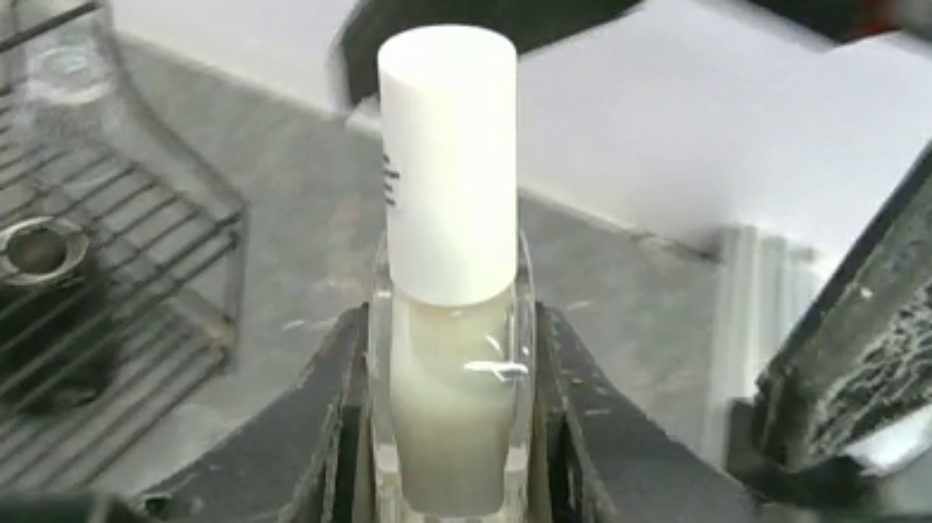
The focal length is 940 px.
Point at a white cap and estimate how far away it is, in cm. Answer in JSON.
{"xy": [443, 74], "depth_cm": 9.9}
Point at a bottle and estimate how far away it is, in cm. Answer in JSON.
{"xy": [452, 303], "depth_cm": 11.1}
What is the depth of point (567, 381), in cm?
11.3
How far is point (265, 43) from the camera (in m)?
0.883
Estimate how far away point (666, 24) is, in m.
0.779
